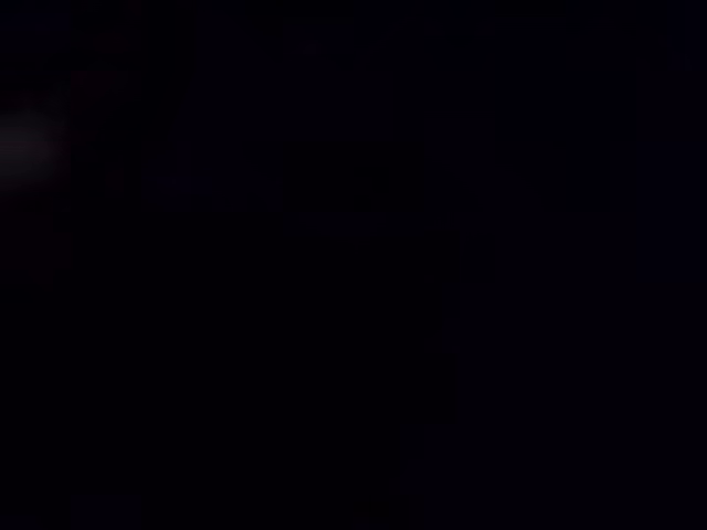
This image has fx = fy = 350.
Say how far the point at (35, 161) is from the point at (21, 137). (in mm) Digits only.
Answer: 4
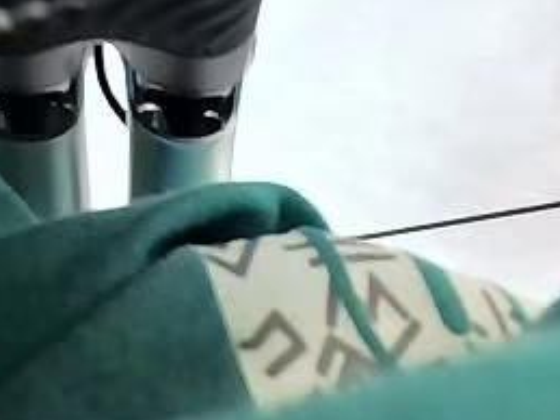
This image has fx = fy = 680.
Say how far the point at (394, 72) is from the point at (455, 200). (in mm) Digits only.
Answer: 106
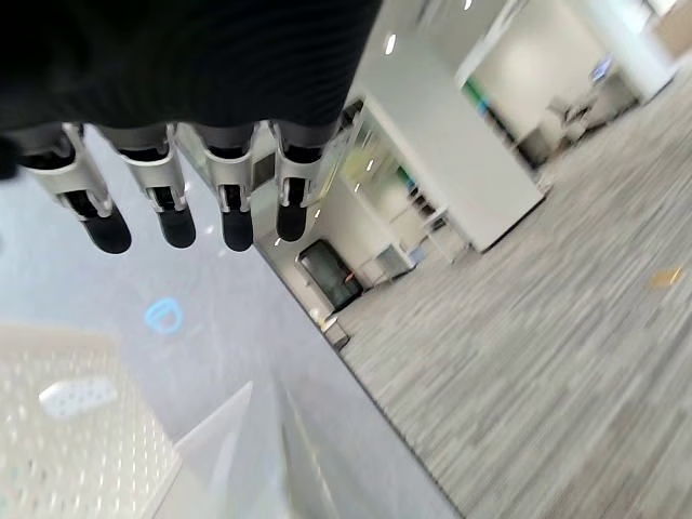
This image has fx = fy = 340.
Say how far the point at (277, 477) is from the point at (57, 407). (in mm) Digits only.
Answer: 155
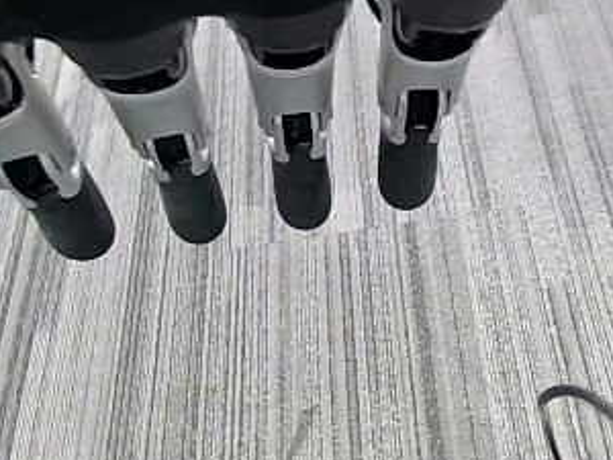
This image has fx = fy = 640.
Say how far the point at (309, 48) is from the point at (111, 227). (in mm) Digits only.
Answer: 85
